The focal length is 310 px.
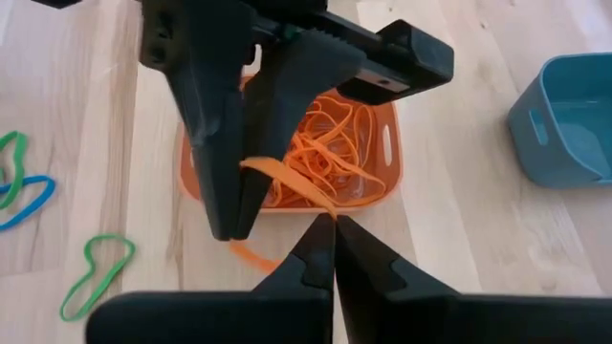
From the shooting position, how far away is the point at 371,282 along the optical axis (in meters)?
0.068

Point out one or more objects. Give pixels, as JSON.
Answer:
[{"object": "band", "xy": [300, 184]}]

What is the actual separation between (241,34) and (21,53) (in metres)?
0.355

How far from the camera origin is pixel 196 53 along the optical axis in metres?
0.093

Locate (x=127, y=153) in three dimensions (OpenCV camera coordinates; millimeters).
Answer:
(-161, -19, 278)

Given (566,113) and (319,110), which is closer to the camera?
(319,110)

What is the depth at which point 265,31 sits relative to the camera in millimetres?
117

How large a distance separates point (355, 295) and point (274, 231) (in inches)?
7.12

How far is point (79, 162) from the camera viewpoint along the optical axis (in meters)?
0.274

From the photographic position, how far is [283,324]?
1.40 inches

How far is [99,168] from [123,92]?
0.080 meters

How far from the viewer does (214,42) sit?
9.4cm

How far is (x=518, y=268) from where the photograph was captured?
0.249 metres

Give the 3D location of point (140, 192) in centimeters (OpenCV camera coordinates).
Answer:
(-14.4, 1.6, 26.6)

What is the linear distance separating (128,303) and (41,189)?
1.019 ft

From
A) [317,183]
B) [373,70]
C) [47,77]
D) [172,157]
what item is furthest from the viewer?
[47,77]

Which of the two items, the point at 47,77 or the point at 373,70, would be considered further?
the point at 47,77

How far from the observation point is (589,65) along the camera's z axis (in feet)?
0.845
